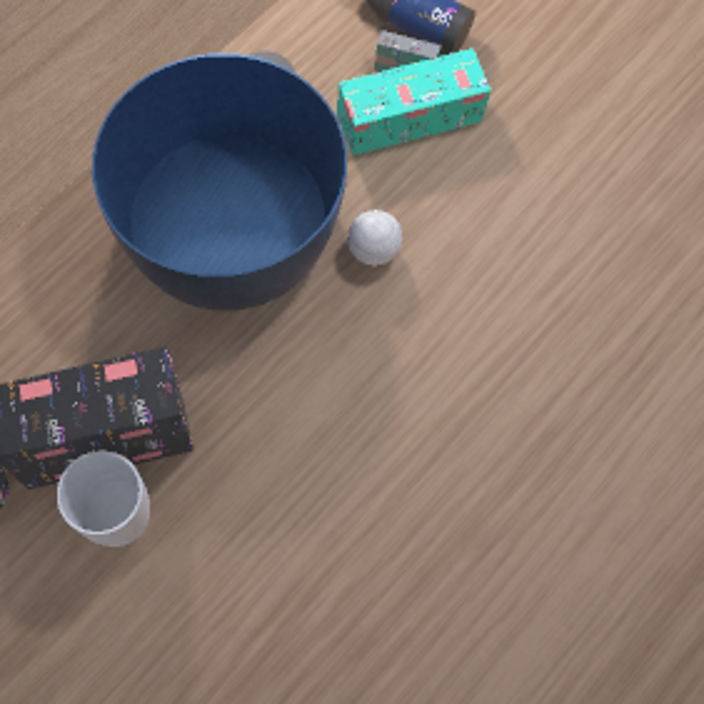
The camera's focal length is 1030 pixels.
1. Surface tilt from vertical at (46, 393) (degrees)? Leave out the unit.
90
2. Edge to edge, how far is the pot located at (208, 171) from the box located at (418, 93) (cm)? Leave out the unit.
4
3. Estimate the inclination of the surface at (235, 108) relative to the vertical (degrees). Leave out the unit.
11
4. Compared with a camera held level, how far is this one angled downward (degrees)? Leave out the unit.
69
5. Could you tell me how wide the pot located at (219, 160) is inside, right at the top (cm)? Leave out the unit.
24
